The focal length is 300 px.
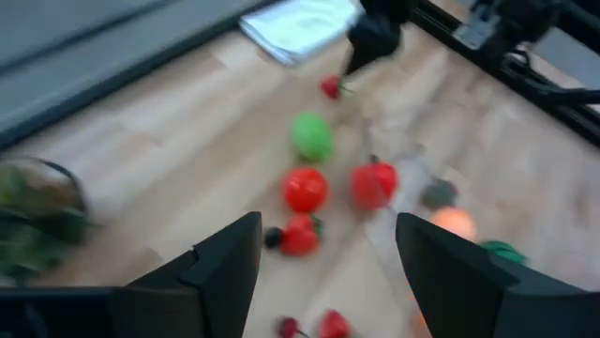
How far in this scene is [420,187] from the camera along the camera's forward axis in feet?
1.422

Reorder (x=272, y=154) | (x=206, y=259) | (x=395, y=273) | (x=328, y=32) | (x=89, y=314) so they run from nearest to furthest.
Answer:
(x=89, y=314) < (x=206, y=259) < (x=395, y=273) < (x=272, y=154) < (x=328, y=32)

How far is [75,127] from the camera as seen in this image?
0.358 metres

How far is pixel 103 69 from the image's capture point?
0.388 meters

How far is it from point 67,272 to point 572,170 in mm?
743

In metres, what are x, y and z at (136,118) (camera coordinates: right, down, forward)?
(-0.210, -0.067, 0.382)

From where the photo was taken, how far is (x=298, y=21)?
1.767ft

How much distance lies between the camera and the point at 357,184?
0.366m

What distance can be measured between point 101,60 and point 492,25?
681 millimetres

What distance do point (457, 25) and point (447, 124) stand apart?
10.72 inches

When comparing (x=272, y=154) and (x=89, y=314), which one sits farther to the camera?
(x=272, y=154)

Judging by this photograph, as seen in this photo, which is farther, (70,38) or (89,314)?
(70,38)

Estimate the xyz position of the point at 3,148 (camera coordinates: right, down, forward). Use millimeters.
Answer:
(-321, -25, 323)

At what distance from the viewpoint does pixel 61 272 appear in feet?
0.942

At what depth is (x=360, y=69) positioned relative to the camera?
37.7 cm

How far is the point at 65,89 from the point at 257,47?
0.270 meters

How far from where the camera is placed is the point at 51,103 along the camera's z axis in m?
0.346
